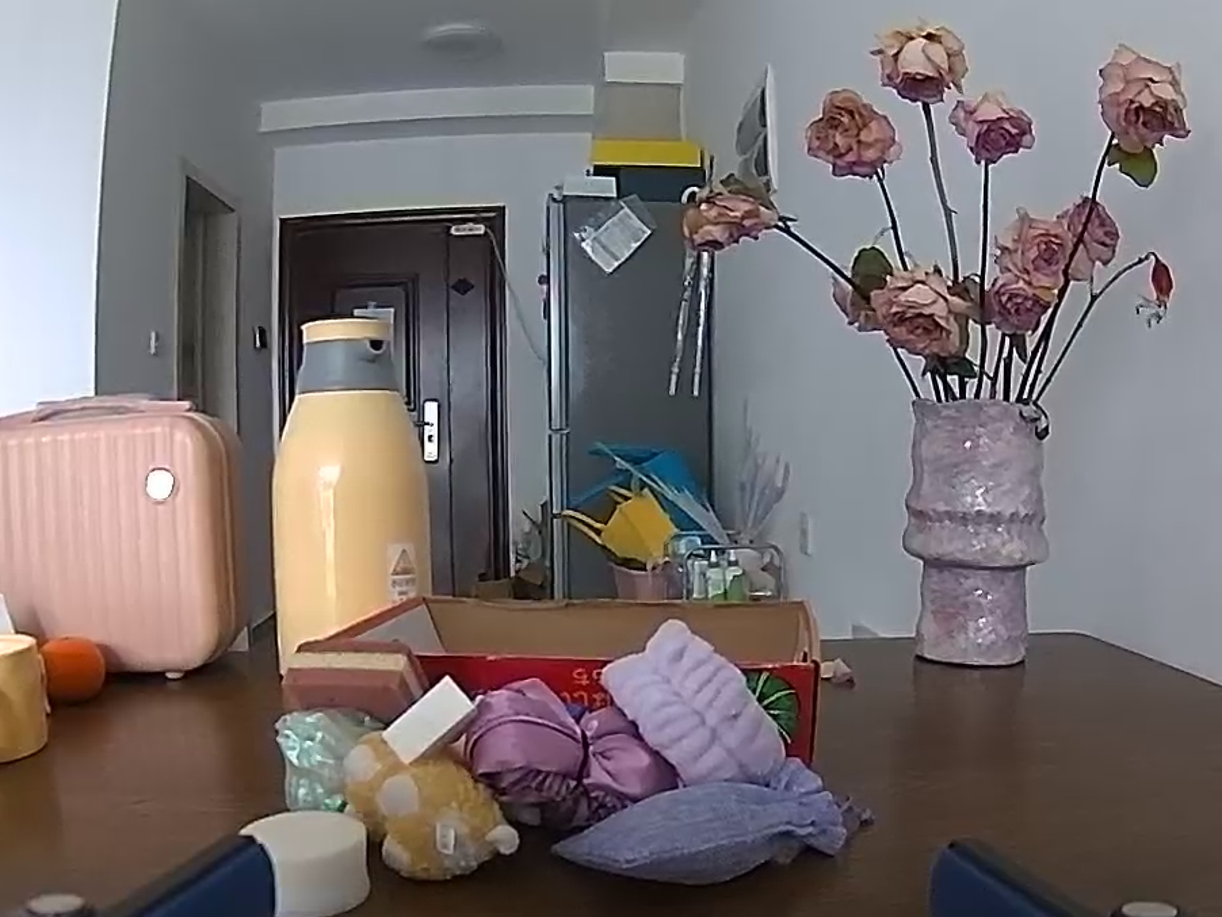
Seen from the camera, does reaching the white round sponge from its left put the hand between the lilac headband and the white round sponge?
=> no
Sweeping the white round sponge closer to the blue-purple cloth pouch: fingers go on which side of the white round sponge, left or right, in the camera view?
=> left
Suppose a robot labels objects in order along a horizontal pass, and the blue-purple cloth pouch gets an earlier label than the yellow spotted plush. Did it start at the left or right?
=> right
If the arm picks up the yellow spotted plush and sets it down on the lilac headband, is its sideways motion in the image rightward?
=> yes
